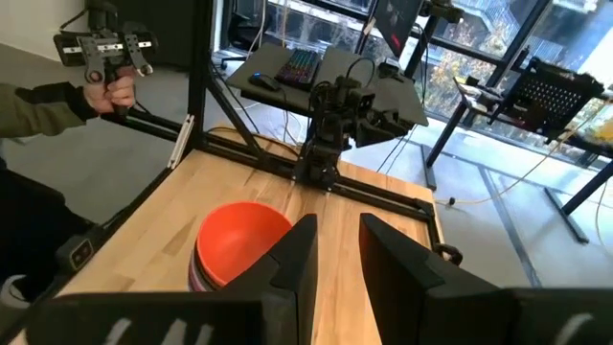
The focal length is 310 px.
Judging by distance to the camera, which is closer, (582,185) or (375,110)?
(375,110)

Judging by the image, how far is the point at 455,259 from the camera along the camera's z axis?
0.80 metres

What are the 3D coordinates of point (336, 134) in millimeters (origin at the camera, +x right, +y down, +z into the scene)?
(62, -97, 776)

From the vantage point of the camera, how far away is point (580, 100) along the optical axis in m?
2.02

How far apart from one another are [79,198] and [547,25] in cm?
442.0

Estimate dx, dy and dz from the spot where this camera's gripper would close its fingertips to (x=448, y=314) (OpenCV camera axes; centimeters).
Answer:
(1.2, 0.4, -5.9)

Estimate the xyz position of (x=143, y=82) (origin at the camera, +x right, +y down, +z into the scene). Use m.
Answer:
(-1.519, -0.814, 2.772)

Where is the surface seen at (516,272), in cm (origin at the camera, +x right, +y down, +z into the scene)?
(142.3, 68.9, 213.8)

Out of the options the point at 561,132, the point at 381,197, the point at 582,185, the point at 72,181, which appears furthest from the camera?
the point at 582,185

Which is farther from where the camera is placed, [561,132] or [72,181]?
[561,132]

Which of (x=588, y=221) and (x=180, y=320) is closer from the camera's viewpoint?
(x=180, y=320)

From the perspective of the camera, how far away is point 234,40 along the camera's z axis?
3297mm

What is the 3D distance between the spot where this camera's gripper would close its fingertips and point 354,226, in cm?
73.7

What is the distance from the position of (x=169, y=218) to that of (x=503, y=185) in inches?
129.76

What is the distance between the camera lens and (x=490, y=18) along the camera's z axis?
3.31 meters

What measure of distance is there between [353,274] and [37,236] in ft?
2.79

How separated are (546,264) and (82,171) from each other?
323.5 centimetres

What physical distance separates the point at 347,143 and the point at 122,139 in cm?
194.4

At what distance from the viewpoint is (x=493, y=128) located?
387.2 centimetres

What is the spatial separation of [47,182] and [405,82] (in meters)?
1.99

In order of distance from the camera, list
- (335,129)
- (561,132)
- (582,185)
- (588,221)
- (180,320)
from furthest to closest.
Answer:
(582,185), (588,221), (561,132), (335,129), (180,320)

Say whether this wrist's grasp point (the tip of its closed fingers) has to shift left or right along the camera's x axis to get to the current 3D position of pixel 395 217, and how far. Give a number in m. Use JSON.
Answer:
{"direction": "right", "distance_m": 0.232}

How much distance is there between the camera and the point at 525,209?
2.85 meters

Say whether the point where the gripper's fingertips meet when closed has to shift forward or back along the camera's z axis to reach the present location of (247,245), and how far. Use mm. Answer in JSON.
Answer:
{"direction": "forward", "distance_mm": 375}

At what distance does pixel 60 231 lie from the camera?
873mm

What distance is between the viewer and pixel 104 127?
2.19 m

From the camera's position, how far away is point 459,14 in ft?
3.98
